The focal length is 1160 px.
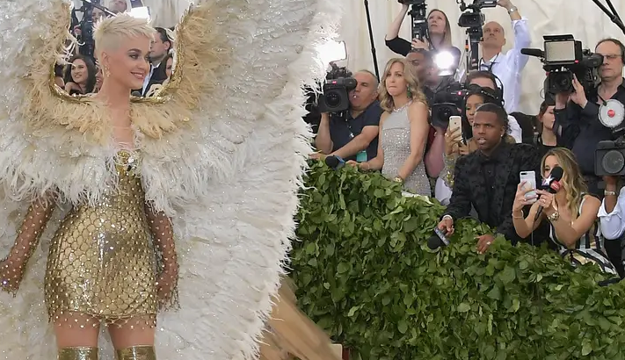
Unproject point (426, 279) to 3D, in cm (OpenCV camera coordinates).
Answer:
(59, 51, 606)

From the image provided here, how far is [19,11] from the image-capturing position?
3566mm

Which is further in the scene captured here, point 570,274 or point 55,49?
point 570,274

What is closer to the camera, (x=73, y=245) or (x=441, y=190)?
(x=73, y=245)

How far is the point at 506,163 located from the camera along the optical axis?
5.87 metres

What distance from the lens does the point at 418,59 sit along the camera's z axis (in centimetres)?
761

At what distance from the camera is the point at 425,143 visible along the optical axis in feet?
22.6

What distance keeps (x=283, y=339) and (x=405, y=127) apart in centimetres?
148

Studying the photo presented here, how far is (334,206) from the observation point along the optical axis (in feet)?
22.3

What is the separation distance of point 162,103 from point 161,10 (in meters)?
9.73

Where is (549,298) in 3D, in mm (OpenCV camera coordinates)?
(1068, 537, 5326)

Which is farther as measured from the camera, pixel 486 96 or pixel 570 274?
pixel 486 96

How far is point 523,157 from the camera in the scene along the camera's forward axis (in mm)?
5869

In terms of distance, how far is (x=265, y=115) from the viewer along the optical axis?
4.02 meters

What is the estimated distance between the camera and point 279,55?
395 cm

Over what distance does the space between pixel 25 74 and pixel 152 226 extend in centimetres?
67

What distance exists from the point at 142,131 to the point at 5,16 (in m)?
0.59

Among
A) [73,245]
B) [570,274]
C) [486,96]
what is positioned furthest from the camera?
[486,96]

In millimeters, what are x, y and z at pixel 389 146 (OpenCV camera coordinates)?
(458, -202, 6944)

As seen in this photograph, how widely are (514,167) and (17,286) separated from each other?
2.91 metres

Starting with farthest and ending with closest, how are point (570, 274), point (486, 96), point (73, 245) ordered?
point (486, 96), point (570, 274), point (73, 245)

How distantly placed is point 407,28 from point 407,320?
4.86 metres

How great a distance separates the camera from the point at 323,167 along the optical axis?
6.94 meters
